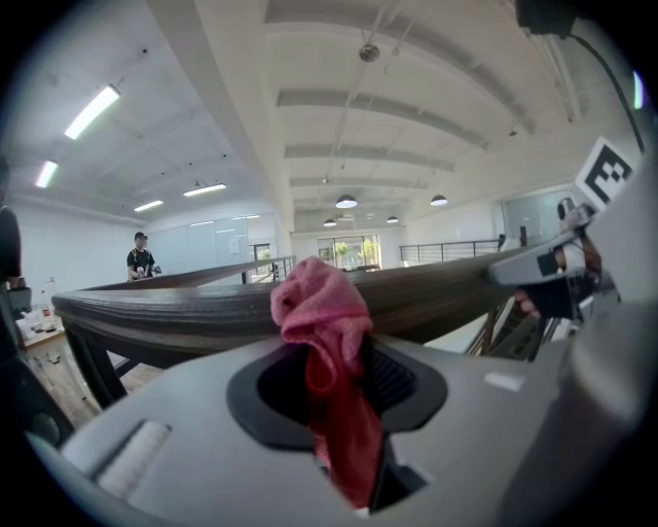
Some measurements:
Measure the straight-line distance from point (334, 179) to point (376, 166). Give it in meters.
1.457 m.

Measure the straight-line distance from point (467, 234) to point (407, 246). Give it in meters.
2.768 m.

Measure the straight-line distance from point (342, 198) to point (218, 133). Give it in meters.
3.122 m.

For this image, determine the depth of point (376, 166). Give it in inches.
170.8 in.

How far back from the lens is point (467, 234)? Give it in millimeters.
4242 mm.

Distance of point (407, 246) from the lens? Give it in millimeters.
6765 mm.

